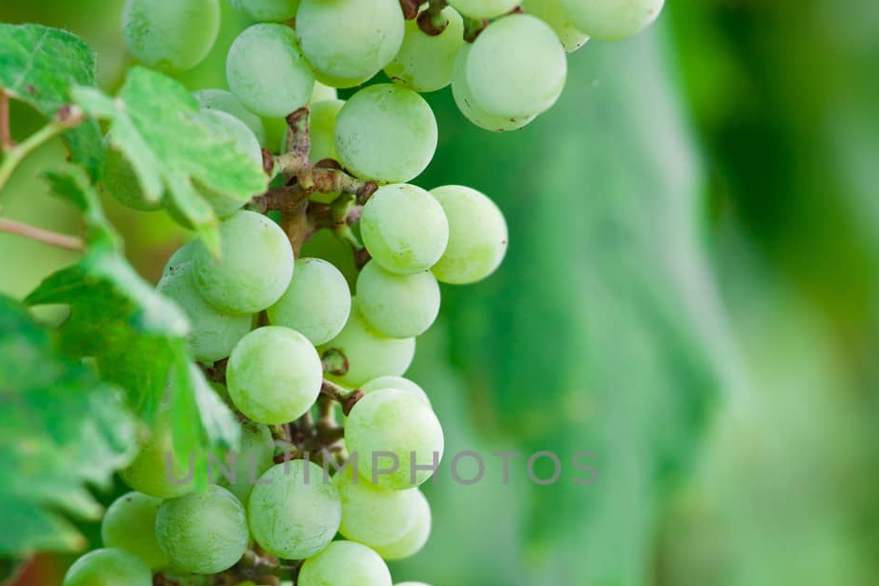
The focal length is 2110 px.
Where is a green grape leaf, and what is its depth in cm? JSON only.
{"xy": [131, 331], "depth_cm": 29.4}
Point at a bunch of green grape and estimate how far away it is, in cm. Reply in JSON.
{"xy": [280, 331], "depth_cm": 29.6}
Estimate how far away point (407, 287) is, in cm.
31.6
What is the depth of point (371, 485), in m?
0.311
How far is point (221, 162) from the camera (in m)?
0.287
